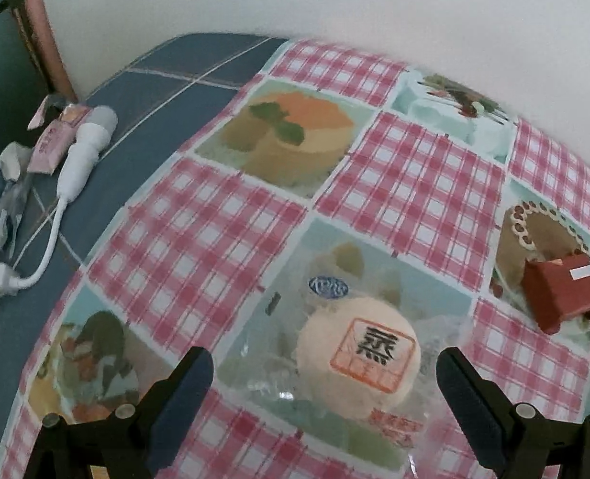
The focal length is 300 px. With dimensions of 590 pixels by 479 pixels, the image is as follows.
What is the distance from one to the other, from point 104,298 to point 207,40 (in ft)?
1.363

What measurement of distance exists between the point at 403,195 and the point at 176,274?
16.2 centimetres

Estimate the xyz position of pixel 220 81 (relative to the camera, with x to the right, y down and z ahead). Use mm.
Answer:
(-88, -181, 295)

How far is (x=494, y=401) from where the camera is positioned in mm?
62

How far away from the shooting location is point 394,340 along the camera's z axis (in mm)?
108

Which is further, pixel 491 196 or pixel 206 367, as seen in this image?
pixel 491 196

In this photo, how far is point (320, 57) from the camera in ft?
0.870

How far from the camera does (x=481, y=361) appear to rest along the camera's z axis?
0.137m

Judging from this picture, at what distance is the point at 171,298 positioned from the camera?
168 mm

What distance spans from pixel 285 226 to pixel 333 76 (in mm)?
171

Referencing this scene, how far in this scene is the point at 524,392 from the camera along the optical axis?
12.3cm

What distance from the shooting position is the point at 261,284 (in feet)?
0.559

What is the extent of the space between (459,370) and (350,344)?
0.045m

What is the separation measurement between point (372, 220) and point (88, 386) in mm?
221

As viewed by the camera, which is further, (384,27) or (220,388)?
(384,27)

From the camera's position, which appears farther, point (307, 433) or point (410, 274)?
point (410, 274)

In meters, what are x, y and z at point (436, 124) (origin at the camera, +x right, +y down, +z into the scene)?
(0.122, -0.106, 0.225)

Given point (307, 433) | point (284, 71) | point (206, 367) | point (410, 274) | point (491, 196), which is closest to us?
point (206, 367)

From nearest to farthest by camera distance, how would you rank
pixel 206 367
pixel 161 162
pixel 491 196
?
pixel 206 367
pixel 491 196
pixel 161 162

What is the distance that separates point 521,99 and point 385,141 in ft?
0.653

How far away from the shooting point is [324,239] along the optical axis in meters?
0.183

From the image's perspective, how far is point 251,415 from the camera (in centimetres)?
13.3

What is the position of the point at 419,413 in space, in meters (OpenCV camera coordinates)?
(0.066, 0.092, 0.127)
